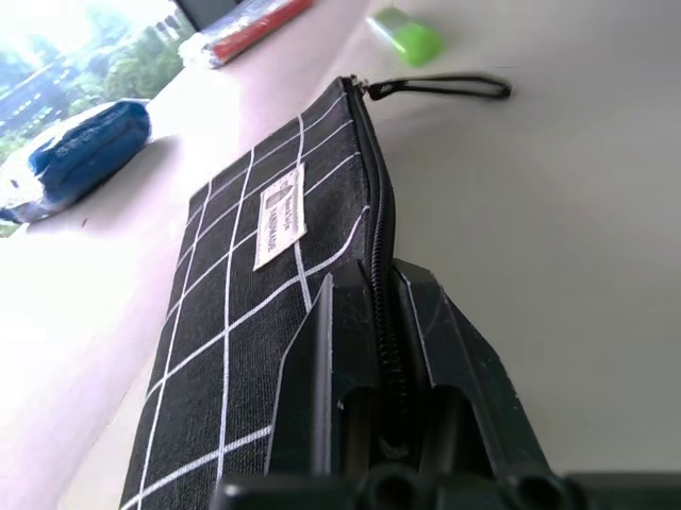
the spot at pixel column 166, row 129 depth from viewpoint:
50 cm.
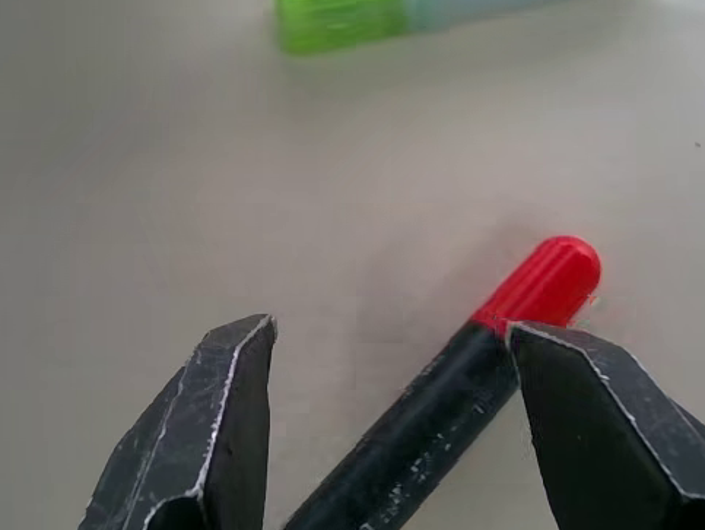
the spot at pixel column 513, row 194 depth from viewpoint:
15 cm.
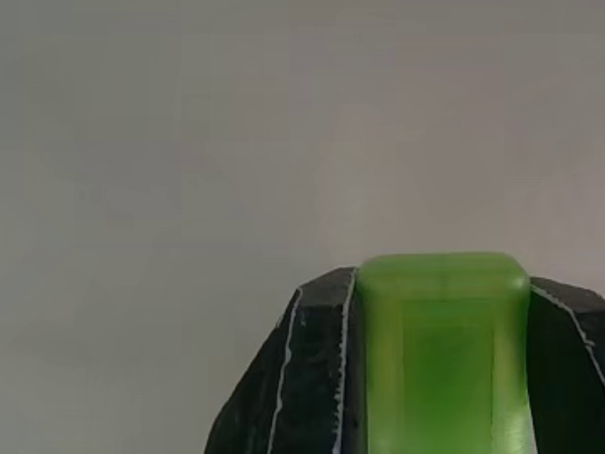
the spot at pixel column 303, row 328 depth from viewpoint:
8 cm.
